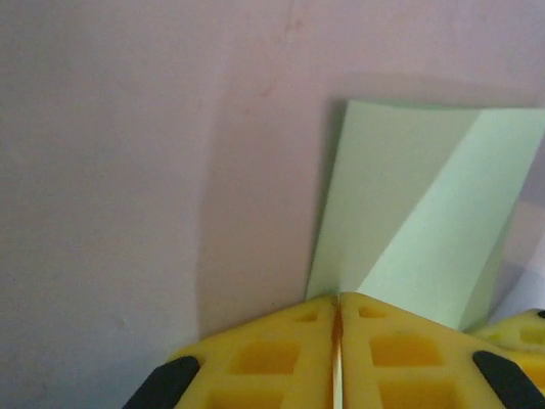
Operator: What's the gripper-frame vertical offset between the gripper's line and the paper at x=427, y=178?
Robot: 0.02 m up relative to the gripper axis.
Operator: How far forward of the tool tip is the paper, along the tool axis?
Robot: About 0.02 m along the axis.
Operator: Please say whether the paper lies to the right of the robot's hand.
Robot: yes
